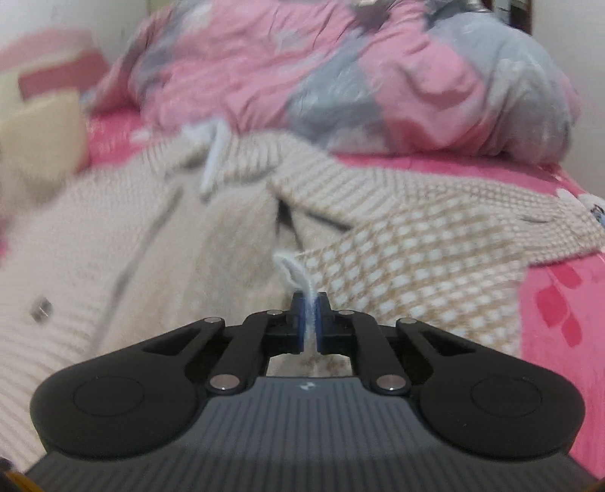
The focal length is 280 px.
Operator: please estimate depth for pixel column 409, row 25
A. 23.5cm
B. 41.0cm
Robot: B
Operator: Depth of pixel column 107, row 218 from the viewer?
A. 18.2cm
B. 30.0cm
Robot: B
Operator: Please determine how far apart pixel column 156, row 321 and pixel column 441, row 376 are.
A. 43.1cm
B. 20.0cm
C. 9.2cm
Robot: B
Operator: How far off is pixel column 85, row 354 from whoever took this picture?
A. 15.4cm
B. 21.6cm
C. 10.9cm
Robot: A
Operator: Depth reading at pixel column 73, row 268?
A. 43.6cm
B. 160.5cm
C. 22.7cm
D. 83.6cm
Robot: C
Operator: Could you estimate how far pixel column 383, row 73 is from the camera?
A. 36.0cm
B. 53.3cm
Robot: A
